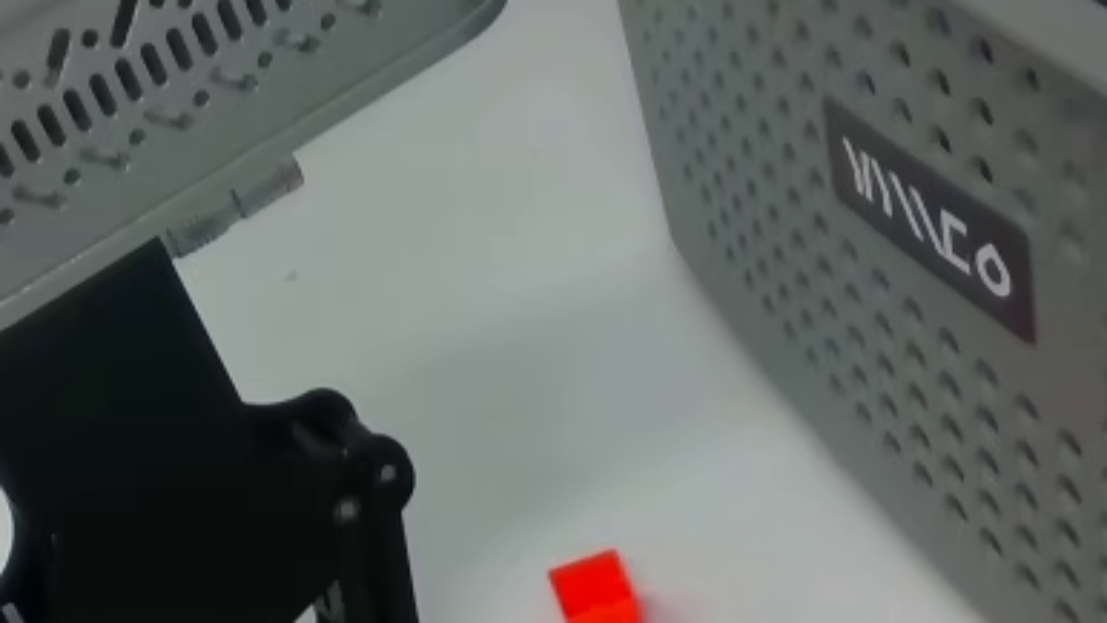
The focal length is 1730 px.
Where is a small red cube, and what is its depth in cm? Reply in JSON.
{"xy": [595, 592], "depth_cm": 36.9}
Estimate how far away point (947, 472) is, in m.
0.325
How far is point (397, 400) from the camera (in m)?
0.452
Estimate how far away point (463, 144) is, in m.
0.522
